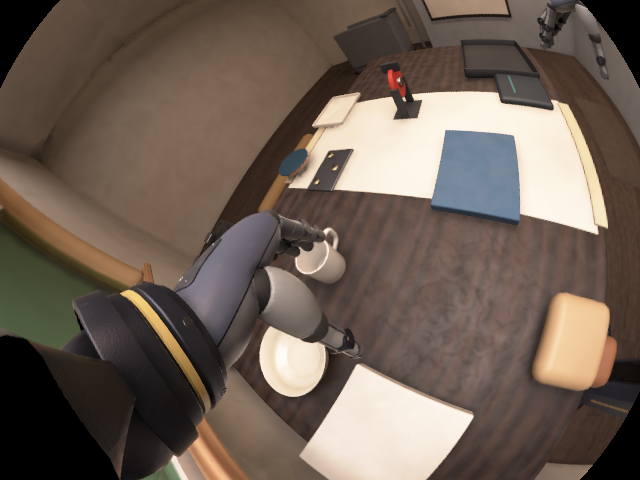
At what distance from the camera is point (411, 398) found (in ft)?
0.856

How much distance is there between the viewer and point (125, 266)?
0.645 meters

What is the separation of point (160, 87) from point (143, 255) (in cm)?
234.6

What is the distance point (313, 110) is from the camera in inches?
114.86

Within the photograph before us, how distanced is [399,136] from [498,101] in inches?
15.15

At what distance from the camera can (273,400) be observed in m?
0.417

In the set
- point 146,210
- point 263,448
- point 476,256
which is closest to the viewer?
point 476,256

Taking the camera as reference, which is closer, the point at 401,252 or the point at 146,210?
the point at 401,252

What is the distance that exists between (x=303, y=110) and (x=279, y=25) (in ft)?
7.217

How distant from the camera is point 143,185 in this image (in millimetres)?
2052

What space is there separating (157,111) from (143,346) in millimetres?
3321

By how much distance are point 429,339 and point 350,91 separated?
3.642 ft

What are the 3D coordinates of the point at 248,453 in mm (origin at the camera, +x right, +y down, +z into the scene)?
(-175, 523, 312)

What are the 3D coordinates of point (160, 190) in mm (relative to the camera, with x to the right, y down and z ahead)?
(-2137, -663, 2250)

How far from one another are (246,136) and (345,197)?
3.133 m

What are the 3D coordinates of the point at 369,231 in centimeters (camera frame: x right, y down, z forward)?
(11.6, -2.0, 49.3)

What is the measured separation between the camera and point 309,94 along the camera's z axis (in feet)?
11.359

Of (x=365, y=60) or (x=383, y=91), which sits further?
(x=365, y=60)

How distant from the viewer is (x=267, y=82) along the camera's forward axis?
2963 millimetres

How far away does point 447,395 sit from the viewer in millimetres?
248

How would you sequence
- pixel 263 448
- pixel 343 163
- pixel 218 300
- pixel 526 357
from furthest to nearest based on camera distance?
1. pixel 343 163
2. pixel 263 448
3. pixel 526 357
4. pixel 218 300

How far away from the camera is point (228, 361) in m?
0.069

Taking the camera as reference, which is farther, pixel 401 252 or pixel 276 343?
pixel 276 343
